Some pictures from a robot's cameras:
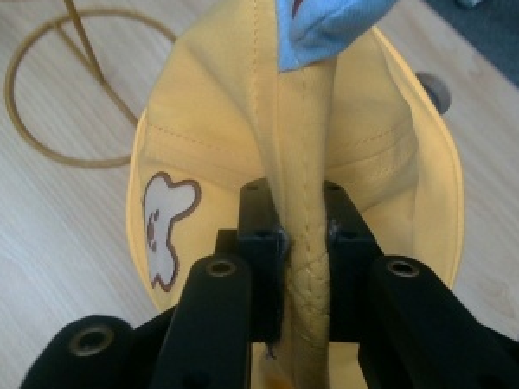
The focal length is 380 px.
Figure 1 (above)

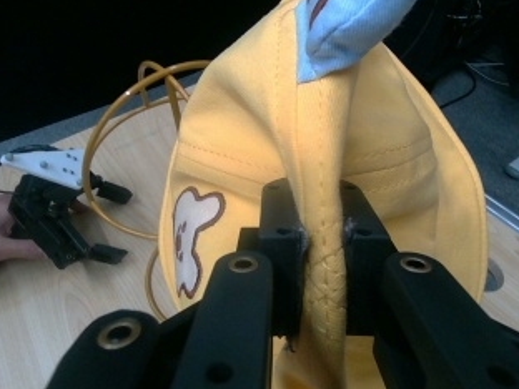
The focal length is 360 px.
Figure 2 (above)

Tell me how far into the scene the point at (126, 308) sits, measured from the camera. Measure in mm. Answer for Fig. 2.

approx. 402 mm

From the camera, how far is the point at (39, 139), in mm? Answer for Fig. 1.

approx. 308 mm

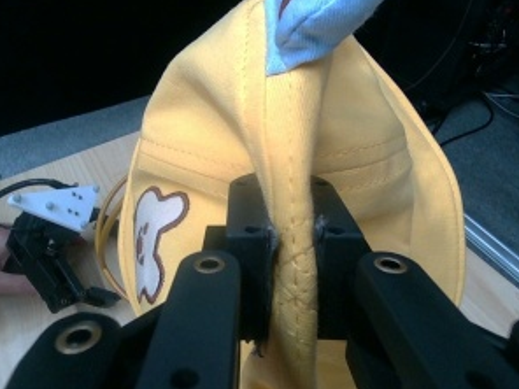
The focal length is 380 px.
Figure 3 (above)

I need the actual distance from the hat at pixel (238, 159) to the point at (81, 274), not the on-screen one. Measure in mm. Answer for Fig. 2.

approx. 381 mm

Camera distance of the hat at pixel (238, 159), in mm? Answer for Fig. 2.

approx. 128 mm

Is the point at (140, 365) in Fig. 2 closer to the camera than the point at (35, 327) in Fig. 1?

yes

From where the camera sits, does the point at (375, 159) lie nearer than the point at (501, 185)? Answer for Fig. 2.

yes

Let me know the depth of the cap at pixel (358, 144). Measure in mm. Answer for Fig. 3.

approx. 120 mm

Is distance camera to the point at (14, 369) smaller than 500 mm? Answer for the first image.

yes

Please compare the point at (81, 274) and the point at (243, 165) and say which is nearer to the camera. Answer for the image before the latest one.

the point at (243, 165)

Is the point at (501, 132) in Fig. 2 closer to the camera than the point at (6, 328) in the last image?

no

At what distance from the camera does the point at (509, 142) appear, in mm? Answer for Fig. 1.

approx. 374 mm

